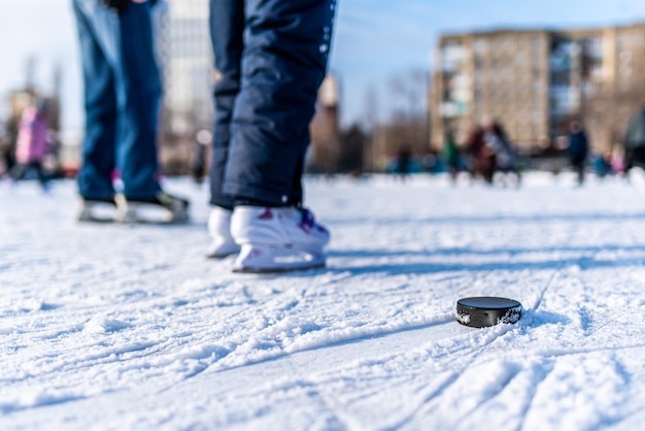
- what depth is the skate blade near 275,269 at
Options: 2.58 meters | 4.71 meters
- 2.58 meters
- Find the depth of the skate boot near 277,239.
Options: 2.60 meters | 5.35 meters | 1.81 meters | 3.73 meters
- 2.60 meters
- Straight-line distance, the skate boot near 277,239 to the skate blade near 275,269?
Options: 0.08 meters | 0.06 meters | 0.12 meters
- 0.08 meters
